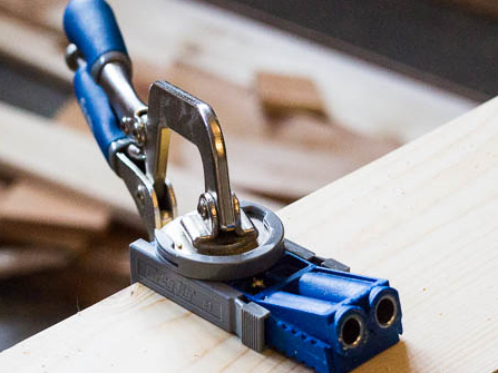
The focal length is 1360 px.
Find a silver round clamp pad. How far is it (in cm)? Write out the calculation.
Location: (224, 262)
Endpoints: (158, 255), (283, 242)
Apparent size = sqrt((283 - 158)**2 + (255 - 242)**2) = 126 px
Physical size ~ 4.6 cm
Distance from the camera = focal length * physical size / apparent size = 1360 * 4.6 / 126 = 49.7 cm
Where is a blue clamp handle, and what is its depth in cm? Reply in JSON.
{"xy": [93, 48], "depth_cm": 58.2}
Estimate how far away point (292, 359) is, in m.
0.48
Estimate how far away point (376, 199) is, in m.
0.56
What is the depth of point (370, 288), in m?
0.47
